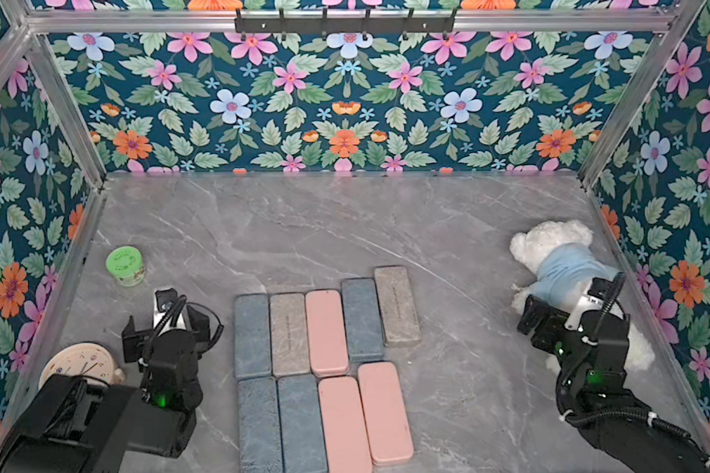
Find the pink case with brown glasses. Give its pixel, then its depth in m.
(325, 318), 0.954 m
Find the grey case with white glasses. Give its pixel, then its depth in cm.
(261, 456), 80.2 cm
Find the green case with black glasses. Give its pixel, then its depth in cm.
(398, 314), 95.9 cm
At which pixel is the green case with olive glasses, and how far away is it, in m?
(361, 318), 0.948 m
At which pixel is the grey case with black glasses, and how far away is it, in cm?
(288, 310), 96.0 cm
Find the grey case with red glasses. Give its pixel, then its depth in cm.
(252, 336), 93.0 cm
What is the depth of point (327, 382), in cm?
88.1
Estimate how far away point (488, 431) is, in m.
0.85
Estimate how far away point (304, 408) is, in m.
0.85
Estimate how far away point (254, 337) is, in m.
0.93
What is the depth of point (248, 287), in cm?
103.3
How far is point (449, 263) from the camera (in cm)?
107.4
